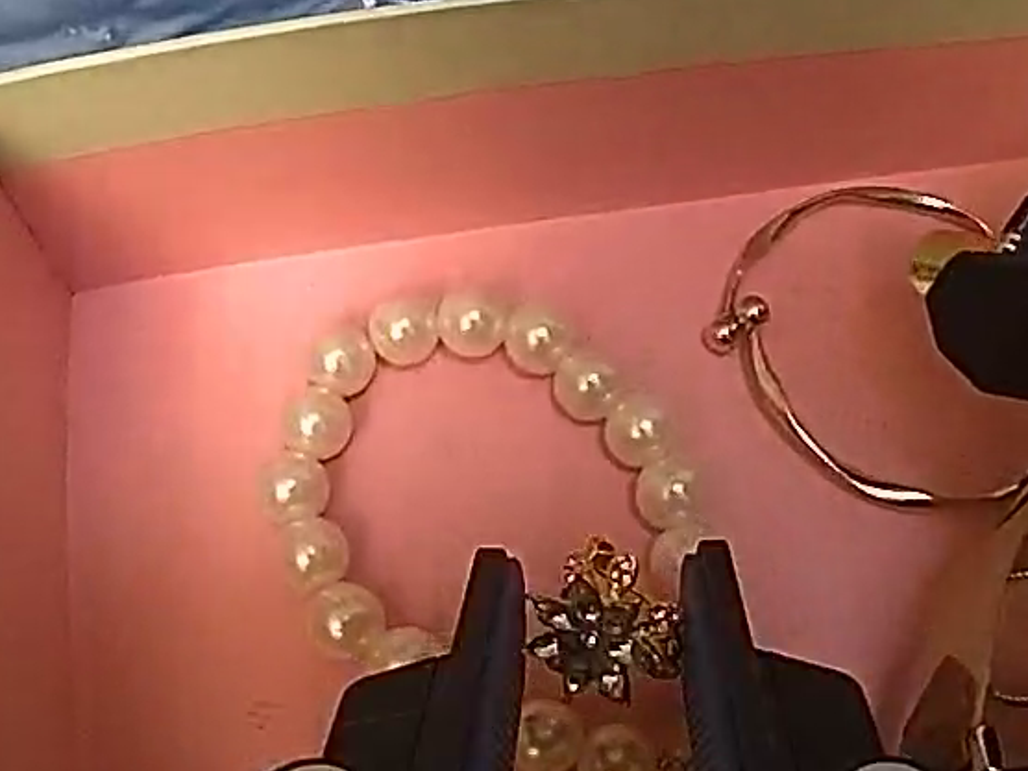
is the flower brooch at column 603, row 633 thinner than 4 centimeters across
yes

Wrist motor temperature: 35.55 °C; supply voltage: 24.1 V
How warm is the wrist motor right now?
35.55 °C

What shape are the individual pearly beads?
Round, like little balls

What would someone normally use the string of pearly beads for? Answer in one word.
Adornment

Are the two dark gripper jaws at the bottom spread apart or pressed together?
Spread apart

